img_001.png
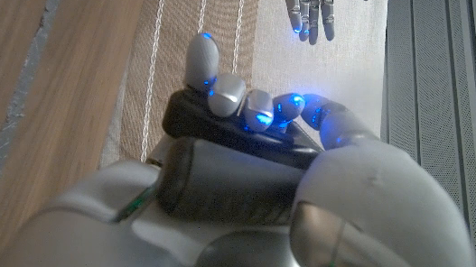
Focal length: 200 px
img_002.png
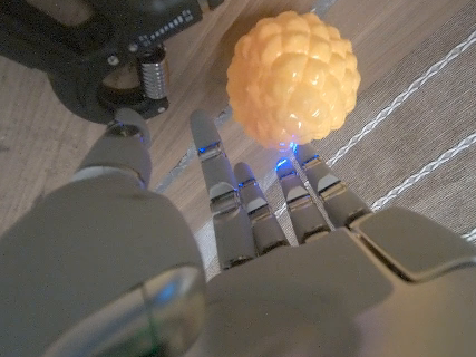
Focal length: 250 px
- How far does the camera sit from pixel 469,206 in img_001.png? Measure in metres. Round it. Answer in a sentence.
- The camera is separated from pixel 469,206 in img_001.png by 0.93 m.
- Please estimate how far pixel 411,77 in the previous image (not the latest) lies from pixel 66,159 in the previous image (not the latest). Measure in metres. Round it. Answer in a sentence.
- The 3D distance between pixel 411,77 in the previous image (not the latest) and pixel 66,159 in the previous image (not the latest) comes to 1.67 m.
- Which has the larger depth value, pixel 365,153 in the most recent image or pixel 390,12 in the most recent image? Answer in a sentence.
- Given pixel 365,153 in the most recent image and pixel 390,12 in the most recent image, the farther one from the lens is pixel 365,153 in the most recent image.
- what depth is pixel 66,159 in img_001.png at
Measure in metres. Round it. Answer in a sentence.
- The distance between the lens and pixel 66,159 in img_001.png is 0.33 m.
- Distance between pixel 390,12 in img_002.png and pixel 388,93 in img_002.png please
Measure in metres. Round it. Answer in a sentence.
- The estimated distance from pixel 388,93 in img_002.png to pixel 390,12 in img_002.png is 0.16 m.
